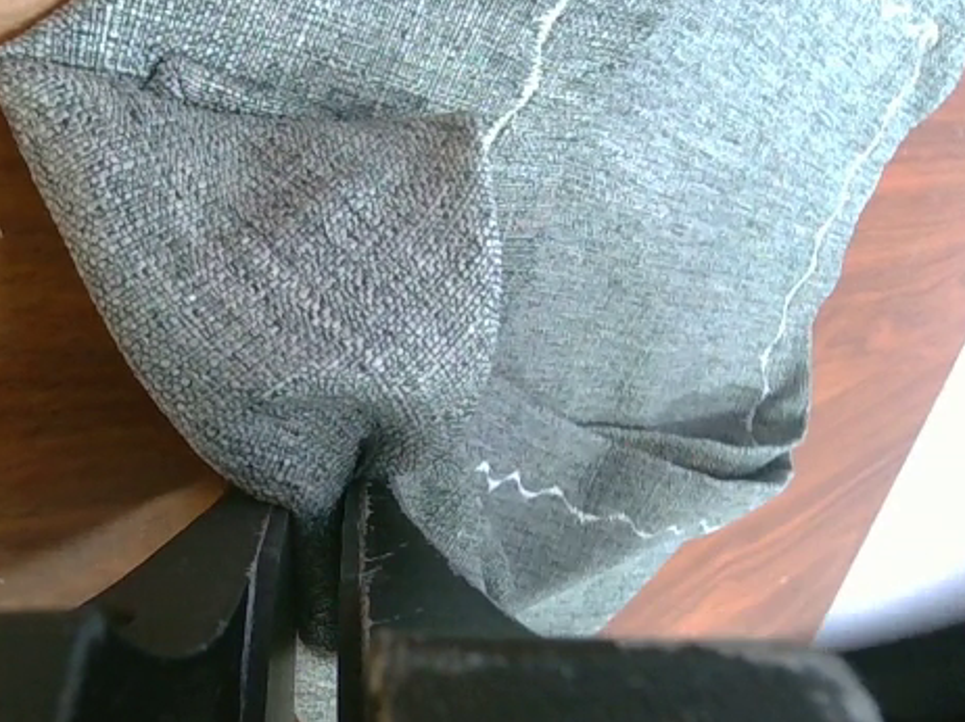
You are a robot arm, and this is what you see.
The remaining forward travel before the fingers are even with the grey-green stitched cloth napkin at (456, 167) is 2.1 cm.
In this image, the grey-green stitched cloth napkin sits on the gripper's right.
